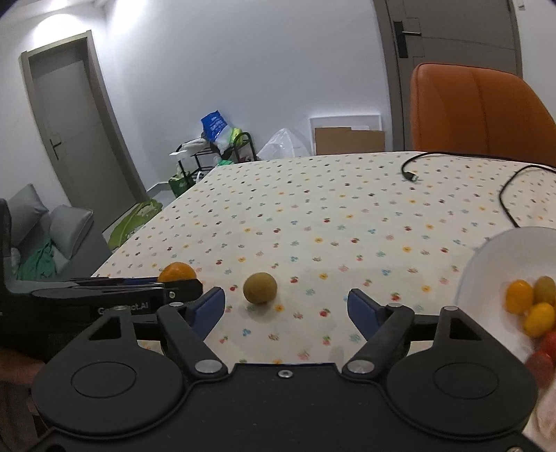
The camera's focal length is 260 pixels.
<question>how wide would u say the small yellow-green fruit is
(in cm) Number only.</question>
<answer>3</answer>
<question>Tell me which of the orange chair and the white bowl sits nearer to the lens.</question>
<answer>white bowl</answer>
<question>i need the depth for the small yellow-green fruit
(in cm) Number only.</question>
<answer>20</answer>
